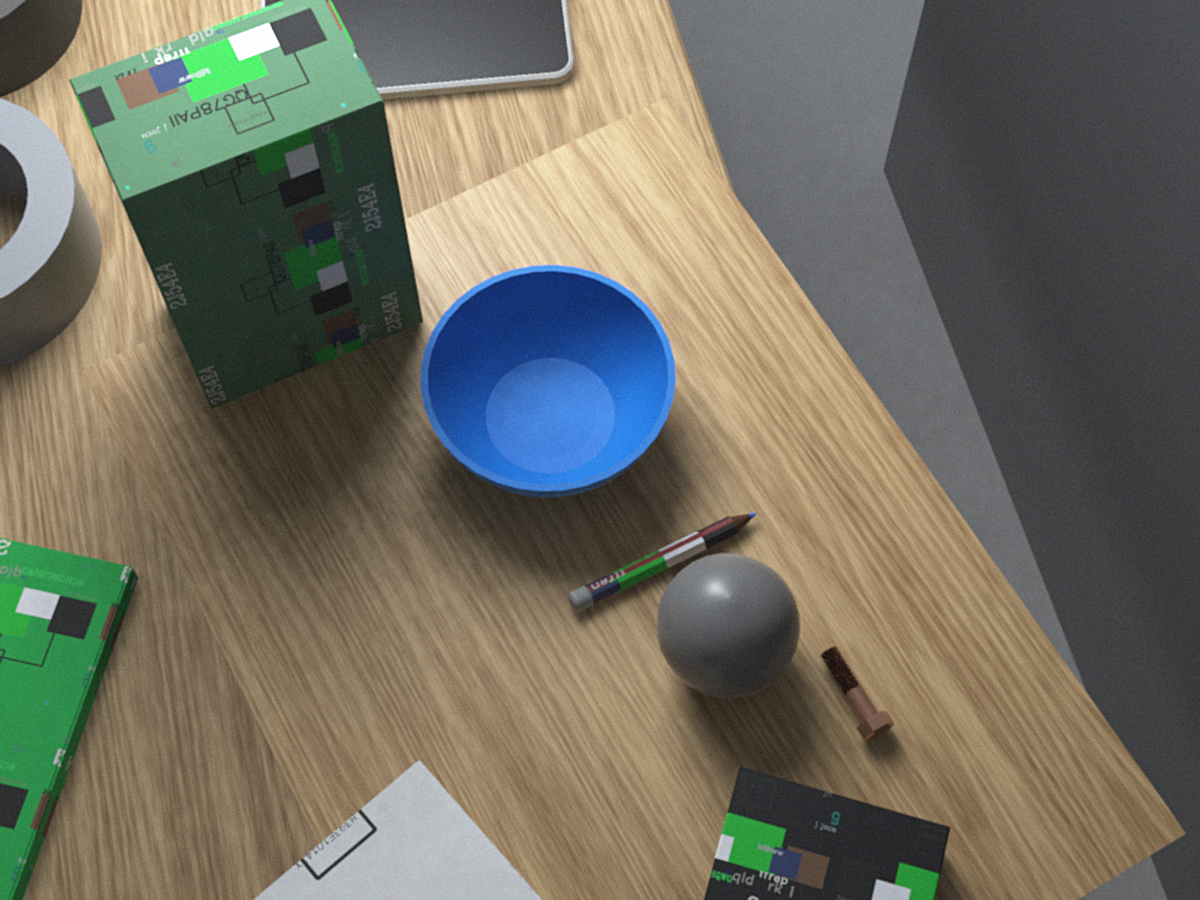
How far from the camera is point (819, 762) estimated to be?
0.73m

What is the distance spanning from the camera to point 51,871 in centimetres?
70.8

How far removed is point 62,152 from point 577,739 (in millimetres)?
338

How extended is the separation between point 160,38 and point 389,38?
112 mm

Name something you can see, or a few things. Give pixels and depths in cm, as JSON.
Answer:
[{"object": "box", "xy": [259, 192], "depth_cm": 67.7}, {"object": "bolt", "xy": [857, 696], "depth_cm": 72.7}]

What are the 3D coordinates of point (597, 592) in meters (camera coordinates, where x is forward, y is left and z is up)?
(0.748, 0.001, -0.058)

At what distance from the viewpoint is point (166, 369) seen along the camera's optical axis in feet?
2.63

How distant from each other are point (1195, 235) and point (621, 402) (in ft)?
1.79

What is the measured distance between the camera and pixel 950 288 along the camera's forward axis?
1680 mm

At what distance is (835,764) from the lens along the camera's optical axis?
726 millimetres

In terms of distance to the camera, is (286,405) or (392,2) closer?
(286,405)

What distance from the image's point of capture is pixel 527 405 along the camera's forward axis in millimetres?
790

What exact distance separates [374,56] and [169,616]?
287mm

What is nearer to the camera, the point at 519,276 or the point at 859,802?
the point at 859,802

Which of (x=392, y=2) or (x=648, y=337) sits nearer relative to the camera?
(x=648, y=337)

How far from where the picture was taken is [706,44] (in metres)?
1.87

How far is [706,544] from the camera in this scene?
759 mm

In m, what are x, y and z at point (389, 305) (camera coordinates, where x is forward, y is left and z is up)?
(0.786, 0.091, 0.062)
